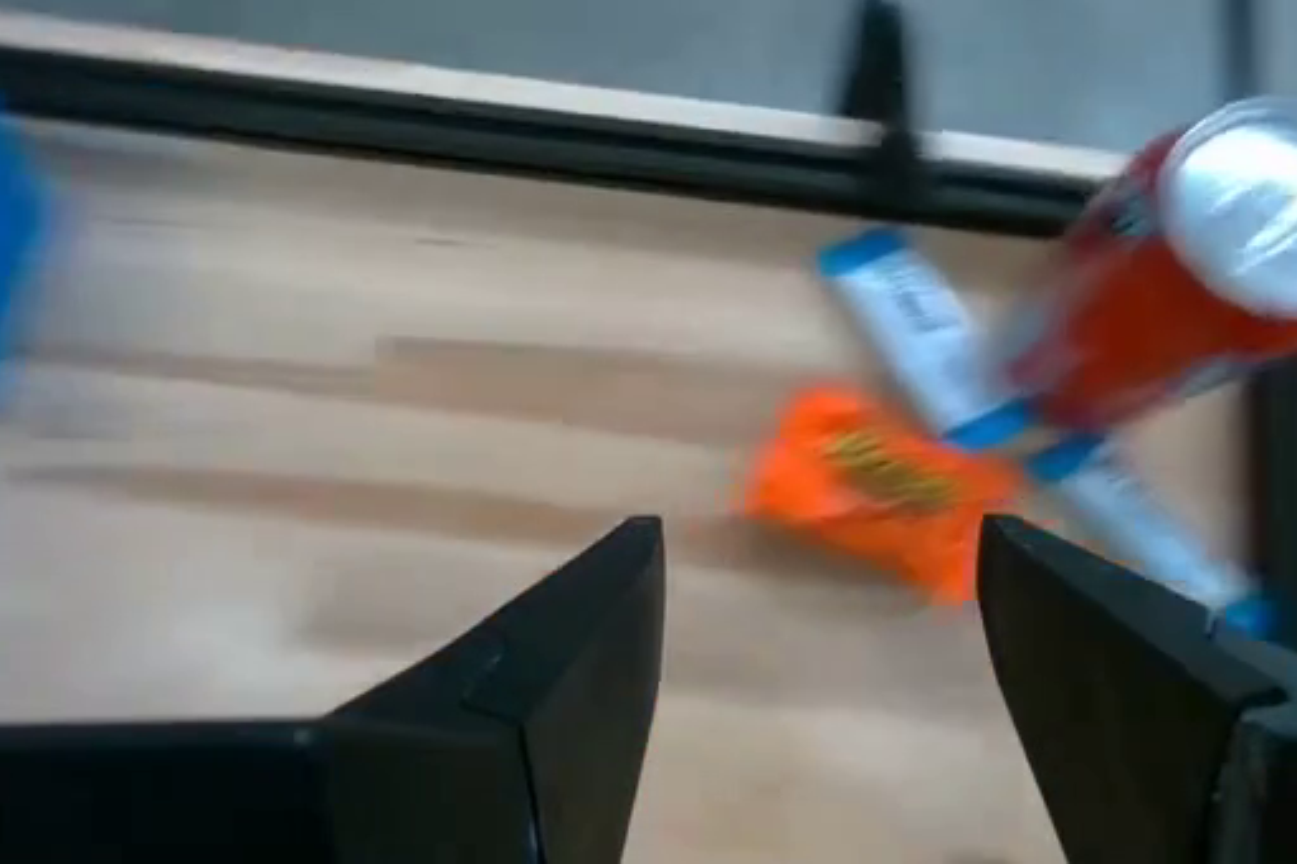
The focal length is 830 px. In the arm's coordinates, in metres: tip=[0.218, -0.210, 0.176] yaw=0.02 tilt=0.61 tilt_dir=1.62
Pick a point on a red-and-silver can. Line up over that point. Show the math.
Red-and-silver can: at (1184, 267)
Where the gripper would land: (796, 594)
Error right in the image ≈ 0.092 m
Error up in the image ≈ 0.074 m
Image right, in the arm's axes = (cos(yaw), sin(yaw)) = (cos(0.02), sin(0.02)) = (1.000, 0.020)
Image up, in the arm's axes = (-sin(yaw), cos(yaw)) = (-0.020, 1.000)
Move = error right * image right + error up * image up = 0.092 * (1.000, 0.020) + 0.074 * (-0.020, 1.000) = (0.091, 0.076) m
Goal = tip + move = (0.218, -0.210) + (0.091, 0.076) = (0.309, -0.134) m
Length of the move = sqrt(0.091^2 + 0.076^2) = 0.119 m
Lined up before moving (within 0.02 m)? 0.119 >= 0.02, so no
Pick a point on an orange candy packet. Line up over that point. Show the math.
Orange candy packet: at (880, 490)
Where the gripper would land: (796, 594)
Error right in the image ≈ 0.029 m
Error up in the image ≈ 0.035 m
Image right, in the arm's axes = (cos(yaw), sin(yaw)) = (cos(0.02), sin(0.02)) = (1.000, 0.020)
Image up, in the arm's axes = (-sin(yaw), cos(yaw)) = (-0.020, 1.000)
Move = error right * image right + error up * image up = 0.029 * (1.000, 0.020) + 0.035 * (-0.020, 1.000) = (0.028, 0.036) m
Goal = tip + move = (0.218, -0.210) + (0.028, 0.036) = (0.246, -0.174) m
Length of the move = sqrt(0.028^2 + 0.036^2) = 0.046 m
Lined up before moving (within 0.02 m)? 0.046 >= 0.02, so no
